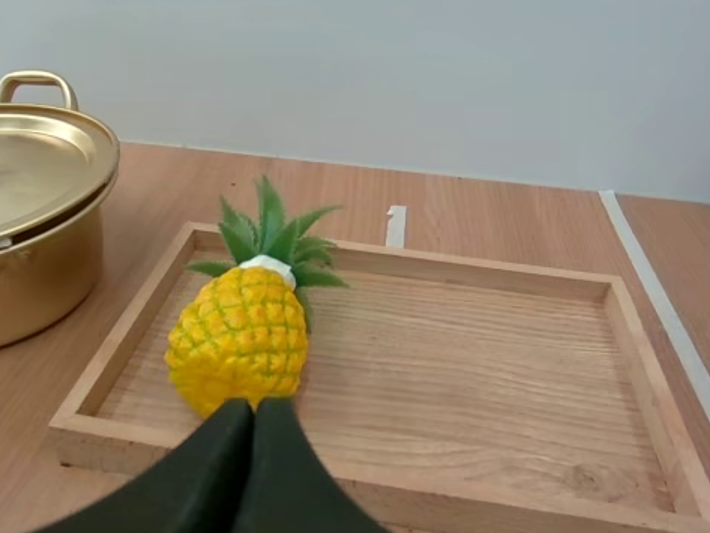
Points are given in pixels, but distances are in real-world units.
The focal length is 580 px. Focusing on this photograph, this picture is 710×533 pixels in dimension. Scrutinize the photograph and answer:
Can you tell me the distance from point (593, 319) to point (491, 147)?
0.601 ft

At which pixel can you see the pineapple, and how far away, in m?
[237,340], 0.221 m

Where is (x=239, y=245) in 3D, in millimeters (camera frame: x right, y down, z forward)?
(-58, -10, 288)

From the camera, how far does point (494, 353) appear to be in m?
0.306

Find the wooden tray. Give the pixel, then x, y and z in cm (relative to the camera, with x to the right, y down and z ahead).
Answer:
[515,514], at (6.0, 9.3, 22.1)

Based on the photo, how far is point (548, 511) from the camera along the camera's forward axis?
0.715 feet

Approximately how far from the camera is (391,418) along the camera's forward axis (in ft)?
0.873

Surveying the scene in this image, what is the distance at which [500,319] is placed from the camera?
0.328 m

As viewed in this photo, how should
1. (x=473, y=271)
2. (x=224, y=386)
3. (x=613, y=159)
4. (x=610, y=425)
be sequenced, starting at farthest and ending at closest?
(x=613, y=159) → (x=473, y=271) → (x=610, y=425) → (x=224, y=386)

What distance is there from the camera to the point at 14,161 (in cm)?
29.7

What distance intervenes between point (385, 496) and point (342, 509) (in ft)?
0.539

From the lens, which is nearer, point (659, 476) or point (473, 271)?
point (659, 476)

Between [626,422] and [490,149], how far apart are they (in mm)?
254

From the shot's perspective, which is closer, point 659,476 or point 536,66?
point 659,476

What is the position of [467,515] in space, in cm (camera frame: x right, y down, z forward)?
(4.3, 9.5, 22.4)

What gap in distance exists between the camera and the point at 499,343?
1.024 feet

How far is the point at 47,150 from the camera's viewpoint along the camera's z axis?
311mm

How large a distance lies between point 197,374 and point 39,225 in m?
0.106

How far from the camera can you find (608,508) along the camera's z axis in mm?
221
